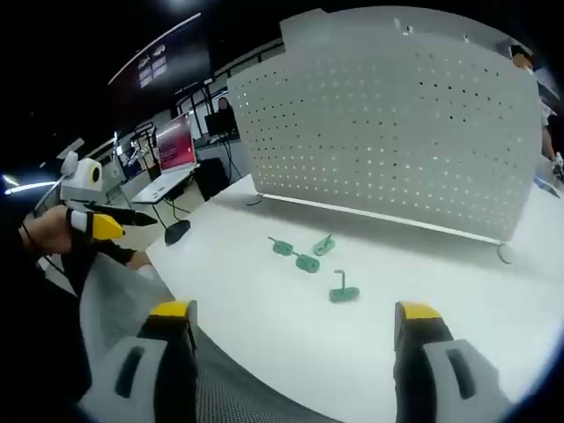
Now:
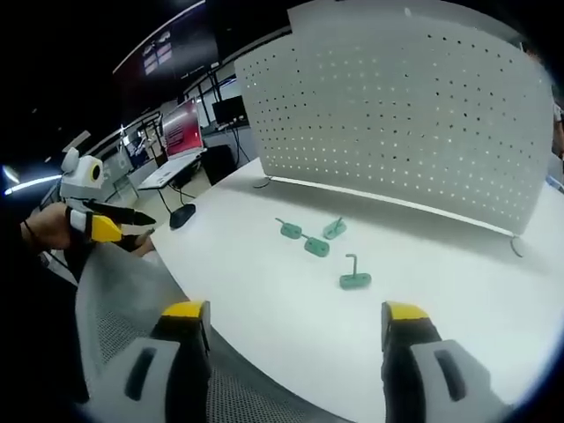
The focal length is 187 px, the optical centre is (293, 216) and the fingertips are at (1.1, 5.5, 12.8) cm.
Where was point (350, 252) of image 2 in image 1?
[338, 268]
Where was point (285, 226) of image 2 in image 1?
[277, 243]
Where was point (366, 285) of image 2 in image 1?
[354, 298]
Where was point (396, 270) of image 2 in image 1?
[383, 283]
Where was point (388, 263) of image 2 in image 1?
[375, 277]
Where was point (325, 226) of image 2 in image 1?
[315, 244]
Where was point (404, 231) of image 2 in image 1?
[391, 246]
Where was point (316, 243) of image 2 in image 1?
[307, 260]
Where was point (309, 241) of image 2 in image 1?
[300, 258]
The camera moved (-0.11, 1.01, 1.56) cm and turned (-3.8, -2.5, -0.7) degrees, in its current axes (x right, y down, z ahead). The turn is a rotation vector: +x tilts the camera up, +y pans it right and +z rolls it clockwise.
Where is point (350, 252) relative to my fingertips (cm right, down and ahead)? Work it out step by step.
Match in image 1: (338, 268)
Lens distortion: small
Corrected for the turn = (338, 268) rotated by (3.8, 2.5, 0.7) degrees = (345, 256)
Shift in x = 345 - 350 = -5 px, too small to triangulate
Depth by eye: about 28.5 cm
Right of the camera: about 9.1 cm
Down from the camera: about 5.8 cm
From the fingertips = (right, down, depth) - fingertips = (9.1, 5.8, 28.5) - (1.1, 5.5, 12.8) = (8.0, 0.3, 15.7) cm
Between the fingers? no
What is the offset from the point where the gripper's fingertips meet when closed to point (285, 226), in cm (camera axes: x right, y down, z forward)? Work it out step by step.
Match in image 1: (277, 243)
Lens distortion: small
Corrected for the turn = (277, 243) rotated by (3.8, 2.5, 0.7) degrees = (285, 230)
Shift in y = 230 - 226 = 4 px, too small to triangulate
Depth by eye: about 35.5 cm
Right of the camera: about -1.3 cm
Down from the camera: about 1.8 cm
From the fingertips = (right, down, depth) - fingertips = (-1.3, 1.8, 35.5) - (1.1, 5.5, 12.8) = (-2.4, -3.7, 22.7) cm
Between the fingers? no
